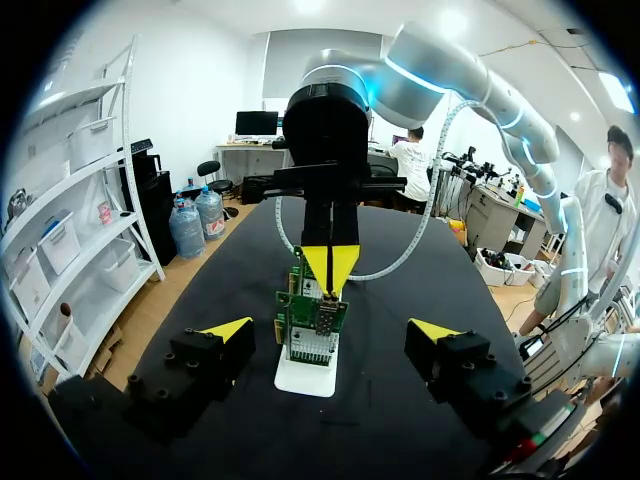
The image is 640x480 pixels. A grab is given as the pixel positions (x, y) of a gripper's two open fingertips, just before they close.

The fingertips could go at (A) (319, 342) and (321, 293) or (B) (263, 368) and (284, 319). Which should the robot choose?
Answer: A

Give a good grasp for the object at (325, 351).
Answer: [[269, 304], [352, 317]]

